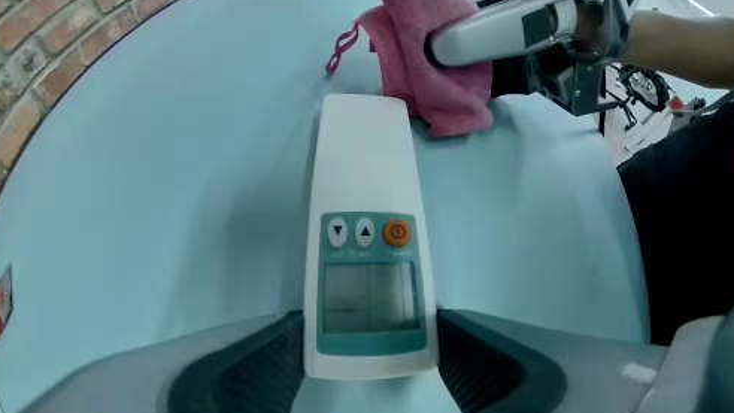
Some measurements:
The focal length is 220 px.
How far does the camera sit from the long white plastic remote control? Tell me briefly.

10.0 cm or so.

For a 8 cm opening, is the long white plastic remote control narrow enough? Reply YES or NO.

YES

